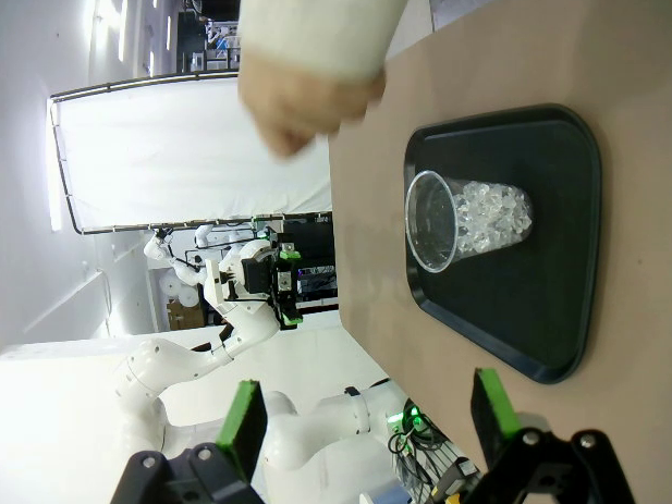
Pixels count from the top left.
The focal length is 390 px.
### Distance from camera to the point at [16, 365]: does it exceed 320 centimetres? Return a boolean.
False

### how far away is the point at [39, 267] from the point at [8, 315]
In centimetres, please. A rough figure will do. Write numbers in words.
Sixty-one centimetres.

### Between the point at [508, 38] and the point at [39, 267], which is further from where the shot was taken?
The point at [39, 267].

